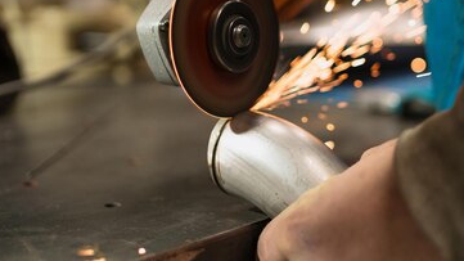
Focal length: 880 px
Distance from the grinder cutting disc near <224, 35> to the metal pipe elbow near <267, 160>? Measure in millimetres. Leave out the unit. 103
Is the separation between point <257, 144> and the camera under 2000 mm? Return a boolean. True
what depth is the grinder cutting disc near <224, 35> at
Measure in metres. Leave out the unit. 0.678
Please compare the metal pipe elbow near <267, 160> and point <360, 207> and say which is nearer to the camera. point <360, 207>
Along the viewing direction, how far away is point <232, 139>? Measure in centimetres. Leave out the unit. 67.6
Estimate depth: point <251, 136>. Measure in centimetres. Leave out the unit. 67.0
